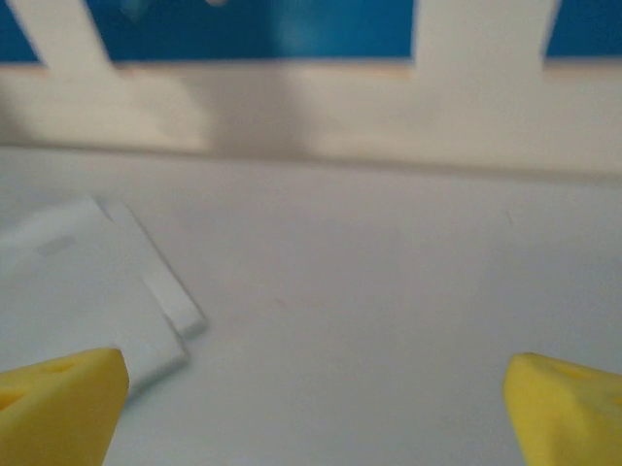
Find the distance between the sheet at x=87, y=291 and the camera. I need it in inches. Return JSON.
Answer: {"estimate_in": 15.3}
Where does the sheet at x=87, y=291 sit laterally compared with the fingertips? I need it in inches. Return JSON. Count right as positive.
Answer: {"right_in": -9.1}
